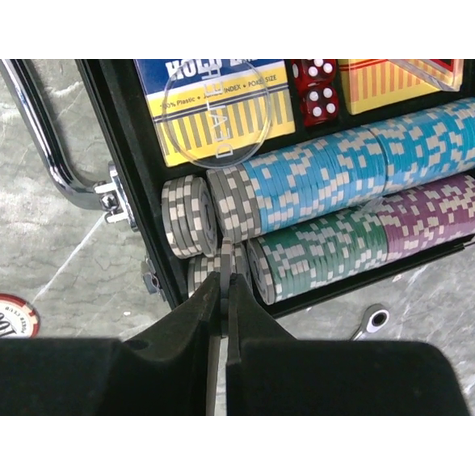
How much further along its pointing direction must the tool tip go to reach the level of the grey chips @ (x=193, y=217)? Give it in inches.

~1.1 in

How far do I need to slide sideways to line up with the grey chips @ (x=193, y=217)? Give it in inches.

0.6 in to the left

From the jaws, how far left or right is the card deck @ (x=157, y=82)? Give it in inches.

1.1 in to the left

